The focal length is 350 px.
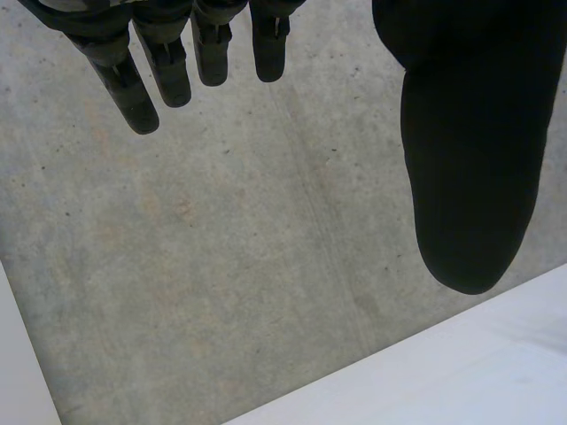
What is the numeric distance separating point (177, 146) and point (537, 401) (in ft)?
2.243

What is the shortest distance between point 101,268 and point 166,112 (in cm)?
31.5

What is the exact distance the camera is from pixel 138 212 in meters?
0.645

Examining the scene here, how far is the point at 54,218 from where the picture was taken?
618 mm

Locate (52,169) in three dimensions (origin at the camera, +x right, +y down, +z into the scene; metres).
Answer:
(-0.416, -0.083, 0.620)

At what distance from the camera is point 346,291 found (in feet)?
2.348

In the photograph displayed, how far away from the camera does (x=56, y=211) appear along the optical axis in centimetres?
61.9

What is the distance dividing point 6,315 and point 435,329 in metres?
0.798

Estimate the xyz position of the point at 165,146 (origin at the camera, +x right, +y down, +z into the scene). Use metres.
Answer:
(-0.226, -0.131, 0.658)

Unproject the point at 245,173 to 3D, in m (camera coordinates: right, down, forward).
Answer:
(-0.076, -0.084, 0.686)

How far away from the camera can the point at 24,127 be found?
61.2 centimetres

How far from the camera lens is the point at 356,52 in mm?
738

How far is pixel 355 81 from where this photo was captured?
73.6 centimetres

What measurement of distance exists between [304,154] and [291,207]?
0.367 feet

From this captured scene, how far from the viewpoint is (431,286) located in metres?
0.750

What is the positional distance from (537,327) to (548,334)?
3.1 cm

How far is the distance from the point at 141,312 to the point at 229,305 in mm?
163

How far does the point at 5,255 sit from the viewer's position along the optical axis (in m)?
0.602
